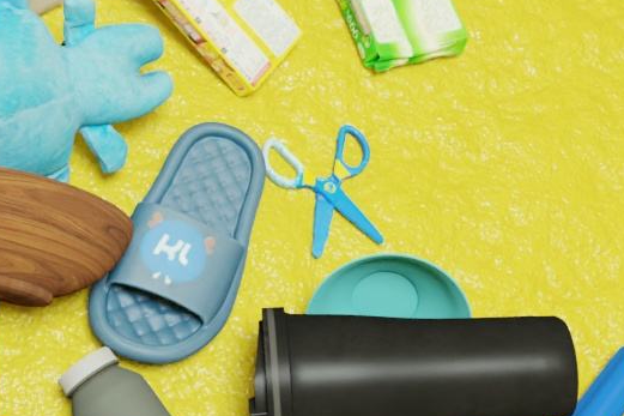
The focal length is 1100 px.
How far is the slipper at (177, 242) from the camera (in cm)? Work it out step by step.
Edges: (245, 132), (123, 358)
Real size across the view ≈ 19.3 cm
Size in pixels = √((245 - 123)² + (358 - 132)²) = 257 px
Distance = focal length · real size / size in pixels = 1100 · 19.3 / 257 = 82.6 cm
